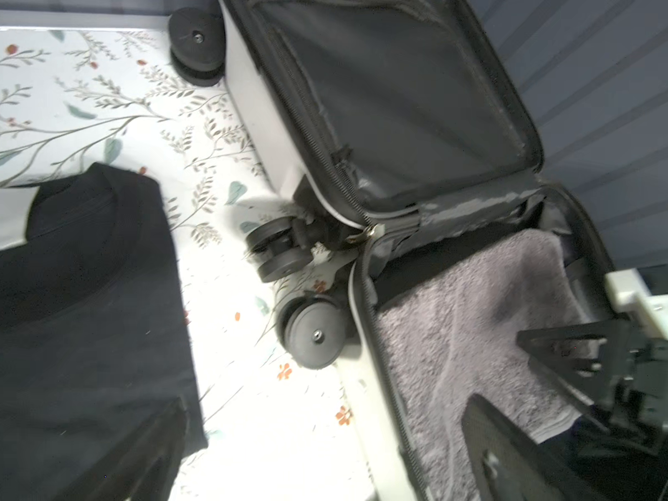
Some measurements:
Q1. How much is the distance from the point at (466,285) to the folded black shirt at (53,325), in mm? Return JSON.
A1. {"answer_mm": 364}

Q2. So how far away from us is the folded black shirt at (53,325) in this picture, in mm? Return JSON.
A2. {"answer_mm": 200}

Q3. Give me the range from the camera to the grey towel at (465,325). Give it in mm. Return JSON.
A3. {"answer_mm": 301}

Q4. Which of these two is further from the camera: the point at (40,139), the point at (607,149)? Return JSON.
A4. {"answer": "point at (607,149)"}

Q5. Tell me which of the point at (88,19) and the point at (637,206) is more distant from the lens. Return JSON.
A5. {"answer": "point at (637,206)"}

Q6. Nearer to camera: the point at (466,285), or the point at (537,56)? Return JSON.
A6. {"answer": "point at (466,285)"}

